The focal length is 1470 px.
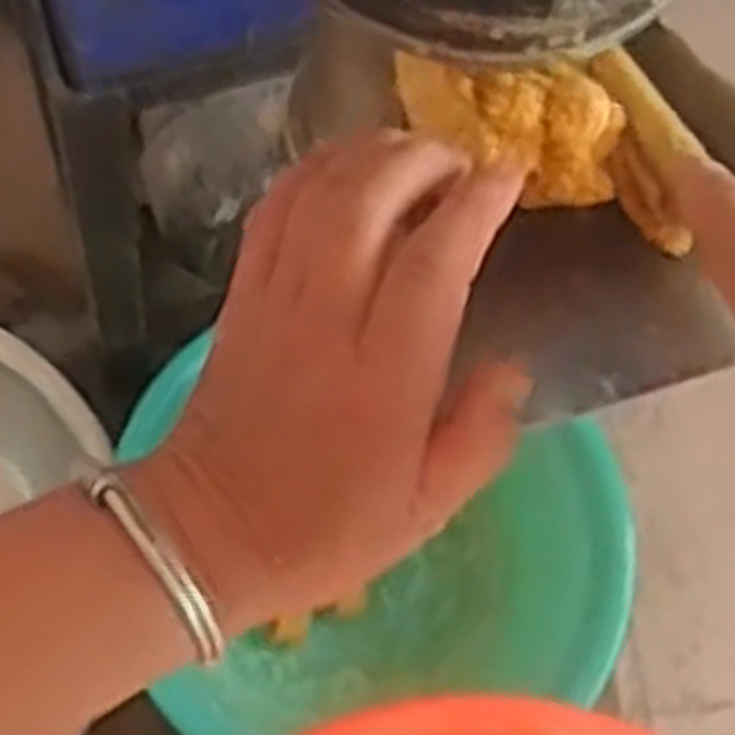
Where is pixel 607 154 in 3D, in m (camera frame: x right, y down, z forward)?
(0.075, -0.067, 0.464)

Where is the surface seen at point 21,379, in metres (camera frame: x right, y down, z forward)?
(-0.327, 0.012, 1.373)

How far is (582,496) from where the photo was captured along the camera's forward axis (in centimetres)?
135.7

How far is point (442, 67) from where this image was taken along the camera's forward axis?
44.5 centimetres

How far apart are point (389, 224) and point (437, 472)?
7.1cm

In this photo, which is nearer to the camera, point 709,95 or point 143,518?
point 143,518

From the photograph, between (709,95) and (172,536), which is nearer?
(172,536)

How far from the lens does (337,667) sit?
1.430 meters

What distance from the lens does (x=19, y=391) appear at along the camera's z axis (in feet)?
4.550

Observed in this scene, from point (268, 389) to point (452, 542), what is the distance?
3.549 ft

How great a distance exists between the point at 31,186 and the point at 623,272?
1.194 metres

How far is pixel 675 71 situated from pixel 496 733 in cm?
45.0

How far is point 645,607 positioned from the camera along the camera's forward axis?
59.76 inches

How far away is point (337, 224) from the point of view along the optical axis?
408 mm

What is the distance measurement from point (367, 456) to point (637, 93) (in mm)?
147

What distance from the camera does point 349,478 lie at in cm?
41.1

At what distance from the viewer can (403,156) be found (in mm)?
416

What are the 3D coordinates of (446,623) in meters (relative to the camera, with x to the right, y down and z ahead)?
(0.073, 0.243, 1.454)

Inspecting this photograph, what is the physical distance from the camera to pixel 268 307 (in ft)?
1.389

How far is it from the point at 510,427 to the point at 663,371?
5.4cm
